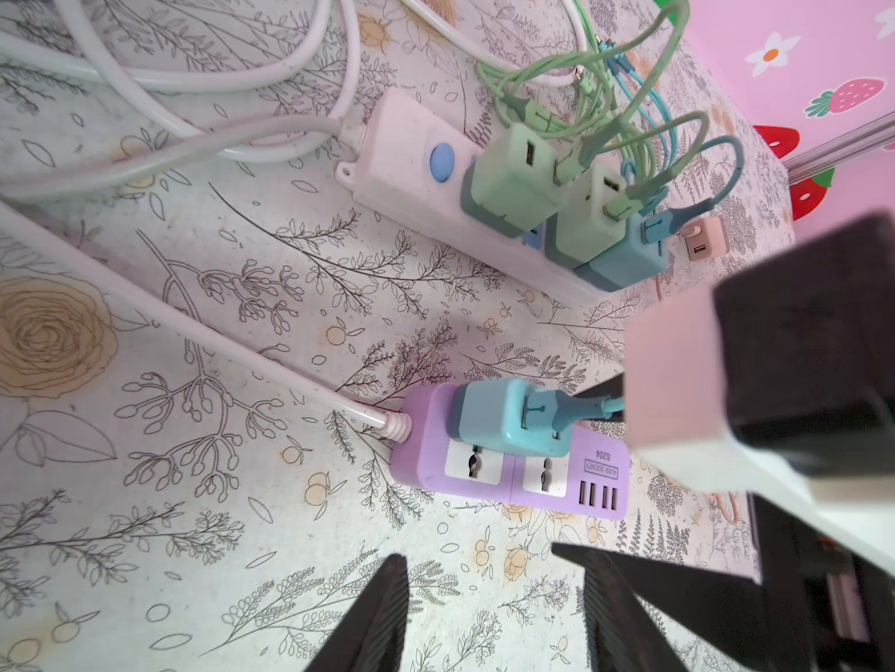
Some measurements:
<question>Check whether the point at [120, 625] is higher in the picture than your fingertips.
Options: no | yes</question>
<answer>no</answer>
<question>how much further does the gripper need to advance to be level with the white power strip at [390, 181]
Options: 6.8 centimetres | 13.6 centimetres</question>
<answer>13.6 centimetres</answer>
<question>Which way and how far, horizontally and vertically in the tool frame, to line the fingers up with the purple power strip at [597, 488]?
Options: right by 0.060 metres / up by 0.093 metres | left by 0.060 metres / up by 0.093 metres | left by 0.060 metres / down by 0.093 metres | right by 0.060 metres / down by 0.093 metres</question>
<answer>right by 0.060 metres / down by 0.093 metres</answer>
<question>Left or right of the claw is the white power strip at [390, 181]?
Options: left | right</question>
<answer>left</answer>
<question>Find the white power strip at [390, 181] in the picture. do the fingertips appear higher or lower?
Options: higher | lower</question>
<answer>lower</answer>
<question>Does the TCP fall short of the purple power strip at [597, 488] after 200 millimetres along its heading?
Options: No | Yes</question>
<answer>No</answer>
